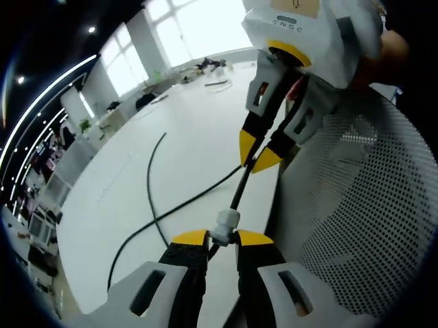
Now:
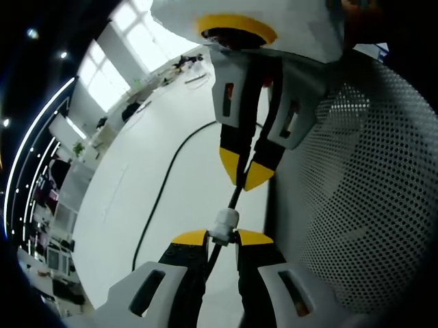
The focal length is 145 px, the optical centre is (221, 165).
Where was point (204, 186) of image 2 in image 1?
[207, 187]
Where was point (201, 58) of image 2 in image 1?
[224, 64]
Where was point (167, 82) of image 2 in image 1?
[187, 80]
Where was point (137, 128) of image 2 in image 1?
[149, 119]
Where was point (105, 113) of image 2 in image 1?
[118, 97]
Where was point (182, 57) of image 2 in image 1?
[206, 59]
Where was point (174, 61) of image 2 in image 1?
[197, 61]
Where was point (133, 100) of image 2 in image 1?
[149, 90]
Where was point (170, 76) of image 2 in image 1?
[190, 76]
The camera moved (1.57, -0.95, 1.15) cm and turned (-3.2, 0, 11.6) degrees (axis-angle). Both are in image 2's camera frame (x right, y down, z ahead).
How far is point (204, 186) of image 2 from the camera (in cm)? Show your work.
Same point in image 1: (207, 187)
Lens distortion: small
With the camera's turn undone = (207, 187) rotated by (3.2, 0, -11.6) degrees = (211, 181)
Disparity in x = 211 − 204 = 7 px, too small to triangulate
Estimated depth ≈ 31.6 cm
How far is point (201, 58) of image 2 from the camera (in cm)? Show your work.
Same point in image 1: (224, 64)
Lens distortion: too large to triangulate
Estimated depth ≈ 123.4 cm
